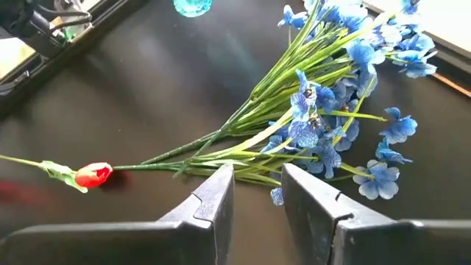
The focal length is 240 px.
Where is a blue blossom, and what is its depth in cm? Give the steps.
Position in the image: (380, 185)
Edge pixels: (376, 160), (376, 197)
Size in the image = 197 - 160 = 37 px
Real size: about 3.3 cm
Depth = focal length * real size / size in the image = 240 * 3.3 / 37 = 21.4 cm
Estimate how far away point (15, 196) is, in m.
0.358
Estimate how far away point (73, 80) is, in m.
0.432
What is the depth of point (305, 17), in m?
0.277
